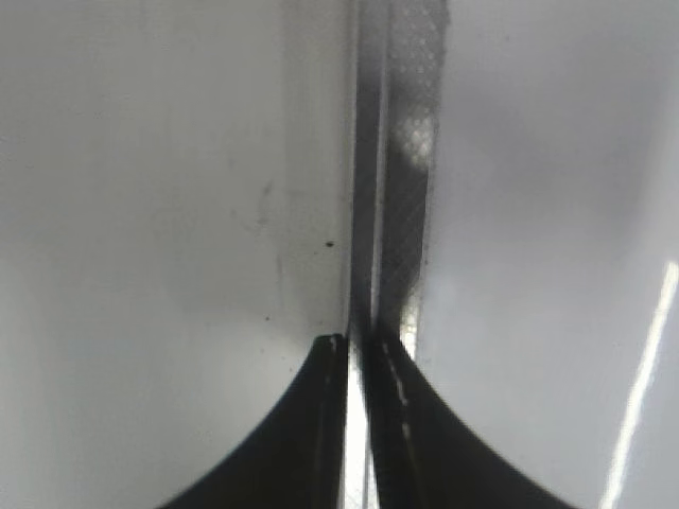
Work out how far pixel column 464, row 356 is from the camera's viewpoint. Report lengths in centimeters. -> It's 13.2 centimeters away.
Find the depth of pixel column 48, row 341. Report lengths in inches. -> 5.1 inches, roughly.
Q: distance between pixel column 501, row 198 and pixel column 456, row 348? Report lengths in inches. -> approx 1.6 inches
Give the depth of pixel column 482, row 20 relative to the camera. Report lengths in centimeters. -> Estimated at 10.3 centimeters.
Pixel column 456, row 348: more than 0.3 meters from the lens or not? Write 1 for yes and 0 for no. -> 0
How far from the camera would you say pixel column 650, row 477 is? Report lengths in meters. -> About 0.151 meters.
